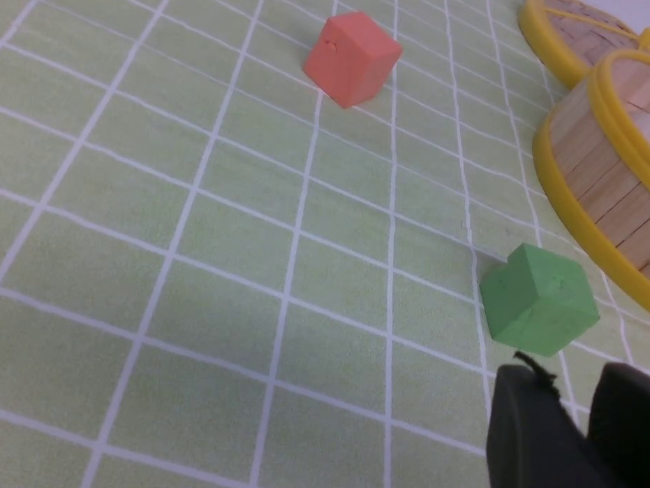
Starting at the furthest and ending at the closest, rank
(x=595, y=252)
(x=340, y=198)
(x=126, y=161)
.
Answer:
(x=595, y=252), (x=340, y=198), (x=126, y=161)

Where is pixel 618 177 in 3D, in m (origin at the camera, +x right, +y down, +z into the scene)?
(0.168, -0.038, 0.364)

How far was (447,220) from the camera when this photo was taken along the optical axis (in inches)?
13.27

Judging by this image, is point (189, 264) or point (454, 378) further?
point (454, 378)

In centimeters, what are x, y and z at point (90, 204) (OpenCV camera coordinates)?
(-8.7, -1.5, 23.5)

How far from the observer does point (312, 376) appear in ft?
0.755

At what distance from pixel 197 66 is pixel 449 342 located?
0.605ft

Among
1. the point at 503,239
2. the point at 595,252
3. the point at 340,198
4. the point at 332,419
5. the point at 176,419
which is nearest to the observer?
the point at 176,419

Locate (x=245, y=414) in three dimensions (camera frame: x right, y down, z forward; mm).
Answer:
(-26, 57, 208)

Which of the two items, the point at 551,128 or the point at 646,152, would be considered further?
the point at 551,128

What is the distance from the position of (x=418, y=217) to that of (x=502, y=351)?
0.262ft

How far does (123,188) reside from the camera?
0.247m

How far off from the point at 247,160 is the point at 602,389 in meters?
0.213

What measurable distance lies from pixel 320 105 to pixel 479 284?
0.131m

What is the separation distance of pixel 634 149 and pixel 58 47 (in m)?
0.303

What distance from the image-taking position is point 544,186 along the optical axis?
40.9 centimetres

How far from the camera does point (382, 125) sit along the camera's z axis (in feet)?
1.208

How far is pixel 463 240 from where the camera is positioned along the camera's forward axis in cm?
33.2

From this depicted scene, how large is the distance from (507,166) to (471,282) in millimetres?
126

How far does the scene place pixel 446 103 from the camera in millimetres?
425

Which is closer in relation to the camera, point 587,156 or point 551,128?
point 587,156

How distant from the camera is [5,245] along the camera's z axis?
0.208m

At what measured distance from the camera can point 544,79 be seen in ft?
1.774
